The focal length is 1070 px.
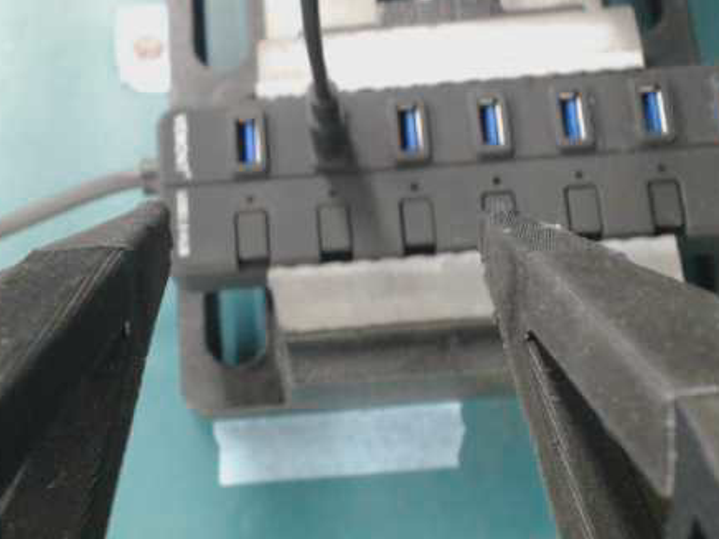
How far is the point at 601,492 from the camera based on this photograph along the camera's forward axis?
0.400 feet

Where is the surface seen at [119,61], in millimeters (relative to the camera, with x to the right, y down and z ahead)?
(-77, -67, 339)

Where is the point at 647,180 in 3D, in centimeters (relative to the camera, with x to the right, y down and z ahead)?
(7.2, -2.2, 27.0)

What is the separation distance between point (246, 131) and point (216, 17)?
0.285ft

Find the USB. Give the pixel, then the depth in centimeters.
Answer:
[327,132], 26.0 centimeters

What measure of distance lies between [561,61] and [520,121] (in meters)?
0.02

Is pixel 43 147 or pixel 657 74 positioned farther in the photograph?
pixel 43 147

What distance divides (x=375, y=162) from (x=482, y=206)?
0.03 metres

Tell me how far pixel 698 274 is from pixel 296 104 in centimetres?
13.0

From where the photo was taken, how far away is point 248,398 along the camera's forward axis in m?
0.30

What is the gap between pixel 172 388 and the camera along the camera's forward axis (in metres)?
0.31

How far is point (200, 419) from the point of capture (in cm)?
31.0

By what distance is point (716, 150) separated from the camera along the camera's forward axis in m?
0.27

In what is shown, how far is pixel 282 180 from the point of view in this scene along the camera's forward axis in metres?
0.27

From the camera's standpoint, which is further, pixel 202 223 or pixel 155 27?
pixel 155 27

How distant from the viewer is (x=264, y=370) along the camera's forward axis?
30.4 centimetres

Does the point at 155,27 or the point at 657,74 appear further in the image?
the point at 155,27

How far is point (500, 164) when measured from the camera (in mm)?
271
